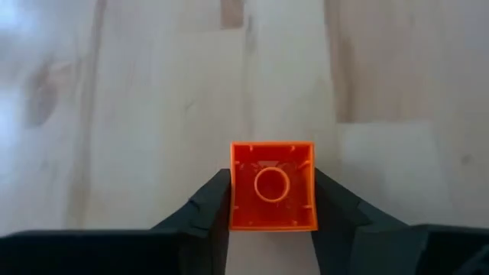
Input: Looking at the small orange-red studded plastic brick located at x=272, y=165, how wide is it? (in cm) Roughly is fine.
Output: 3 cm
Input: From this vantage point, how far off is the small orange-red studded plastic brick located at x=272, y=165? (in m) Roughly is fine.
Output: 0.09 m
